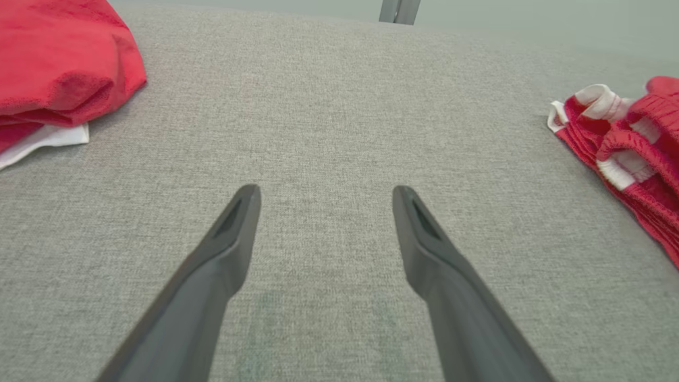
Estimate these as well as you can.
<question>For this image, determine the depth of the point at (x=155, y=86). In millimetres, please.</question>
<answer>213 mm</answer>
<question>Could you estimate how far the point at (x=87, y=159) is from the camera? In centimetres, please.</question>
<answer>16.4 cm</answer>
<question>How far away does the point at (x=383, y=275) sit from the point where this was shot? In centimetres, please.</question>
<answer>15.2 cm</answer>
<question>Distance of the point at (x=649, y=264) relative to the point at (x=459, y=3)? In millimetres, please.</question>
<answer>623 mm</answer>
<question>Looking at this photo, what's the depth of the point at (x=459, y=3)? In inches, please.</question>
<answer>25.4 in</answer>
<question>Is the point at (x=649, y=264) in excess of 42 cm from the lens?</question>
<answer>no</answer>
